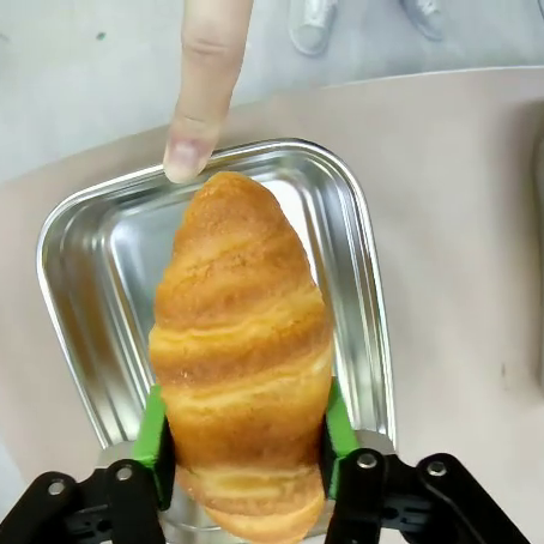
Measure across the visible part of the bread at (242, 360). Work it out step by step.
Physical size ≈ 5.1 cm
Edge pixels: (150, 356), (331, 365)
Size in pixels = √((331 − 150)² + (365 − 356)²) = 181 px
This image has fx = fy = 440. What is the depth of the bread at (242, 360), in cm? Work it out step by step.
Distance from the camera = focal length × physical size ÷ size in pixels = 440 × 5.1 ÷ 181 = 12.4 cm
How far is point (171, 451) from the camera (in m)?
0.126
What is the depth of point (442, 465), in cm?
9.4
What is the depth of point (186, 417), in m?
0.120
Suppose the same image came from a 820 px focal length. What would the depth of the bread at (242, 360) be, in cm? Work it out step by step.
Distance from the camera = focal length × physical size ÷ size in pixels = 820 × 5.1 ÷ 181 = 23.1 cm
